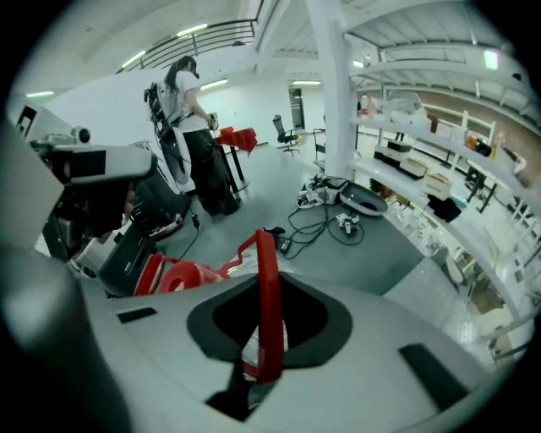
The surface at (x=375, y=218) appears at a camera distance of 91.7 centimetres.
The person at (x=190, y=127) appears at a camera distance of 74.6 centimetres.
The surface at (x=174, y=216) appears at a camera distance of 128.9 centimetres.
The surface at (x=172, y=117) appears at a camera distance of 63.7 centimetres.
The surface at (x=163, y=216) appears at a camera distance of 116.9 centimetres.
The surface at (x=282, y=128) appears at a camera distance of 339.0 centimetres.
